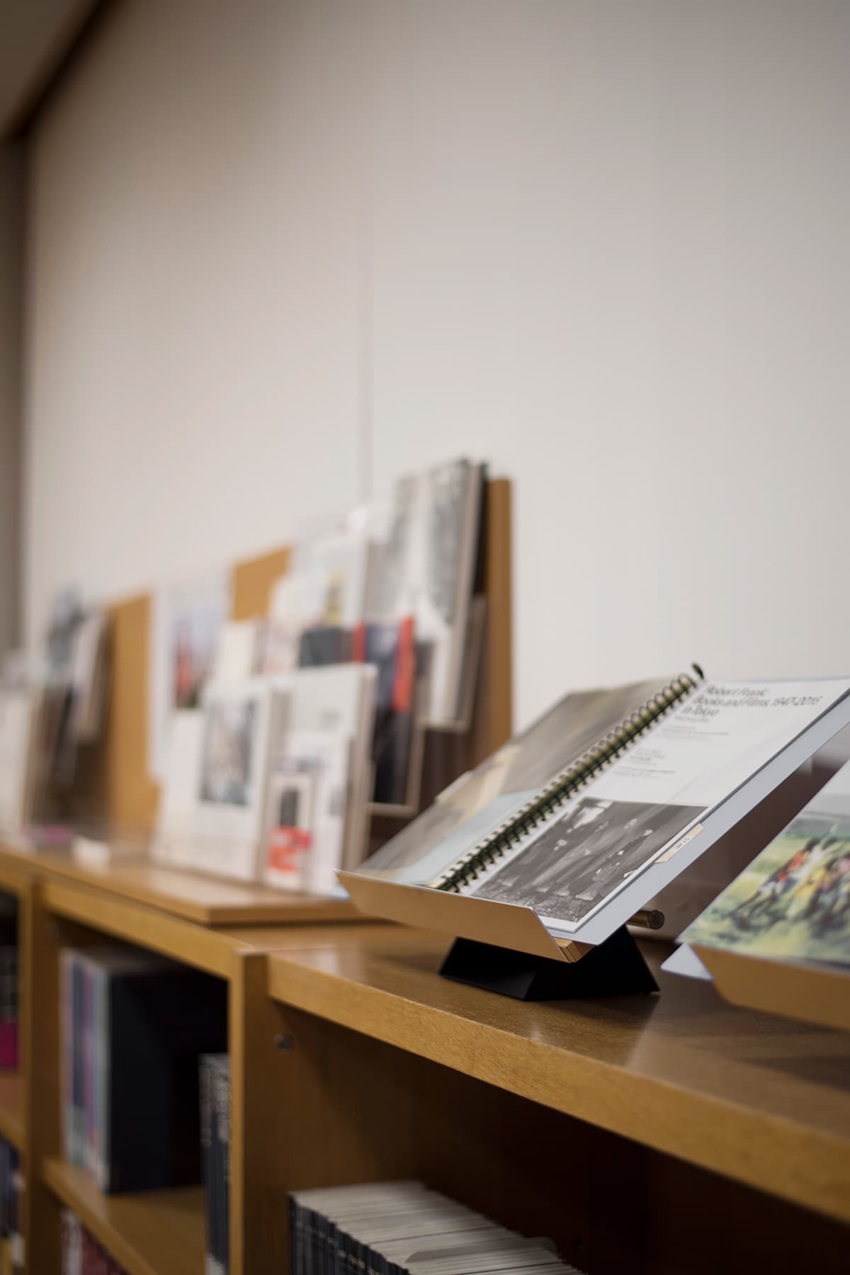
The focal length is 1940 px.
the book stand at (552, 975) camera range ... 1.36m
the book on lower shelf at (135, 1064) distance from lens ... 2.11m
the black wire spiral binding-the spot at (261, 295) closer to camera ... The black wire spiral binding
